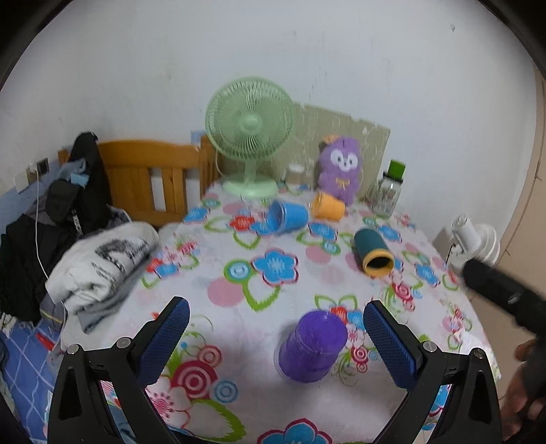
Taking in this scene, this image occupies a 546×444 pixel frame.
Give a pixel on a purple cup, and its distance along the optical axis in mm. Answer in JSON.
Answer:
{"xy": [312, 345], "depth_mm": 174}

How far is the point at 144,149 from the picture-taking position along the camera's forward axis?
63.0cm

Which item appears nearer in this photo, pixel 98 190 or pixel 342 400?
pixel 342 400

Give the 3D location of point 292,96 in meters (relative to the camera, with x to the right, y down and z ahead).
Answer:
(0.057, -0.457, 0.563)

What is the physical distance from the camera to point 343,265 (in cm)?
39.9

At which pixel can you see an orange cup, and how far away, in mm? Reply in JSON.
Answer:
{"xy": [328, 206], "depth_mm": 508}

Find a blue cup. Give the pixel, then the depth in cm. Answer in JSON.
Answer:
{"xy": [288, 217], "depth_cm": 42.5}

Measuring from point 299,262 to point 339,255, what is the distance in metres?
0.095

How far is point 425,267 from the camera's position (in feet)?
1.417

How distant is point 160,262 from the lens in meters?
0.332

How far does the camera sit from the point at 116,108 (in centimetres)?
54.7

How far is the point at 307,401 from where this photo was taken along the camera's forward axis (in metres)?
0.186

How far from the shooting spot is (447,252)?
0.850m

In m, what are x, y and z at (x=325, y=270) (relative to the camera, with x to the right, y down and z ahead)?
(0.094, 0.060, 0.383)

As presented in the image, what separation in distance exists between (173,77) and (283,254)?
0.710 m

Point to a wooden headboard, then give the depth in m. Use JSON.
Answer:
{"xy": [150, 178], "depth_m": 0.723}

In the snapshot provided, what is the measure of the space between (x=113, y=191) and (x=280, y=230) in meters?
0.822

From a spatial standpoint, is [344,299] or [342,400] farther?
[344,299]

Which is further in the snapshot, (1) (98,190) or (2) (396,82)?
(1) (98,190)

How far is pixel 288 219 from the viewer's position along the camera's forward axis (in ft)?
1.393

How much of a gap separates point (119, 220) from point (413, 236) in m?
1.152
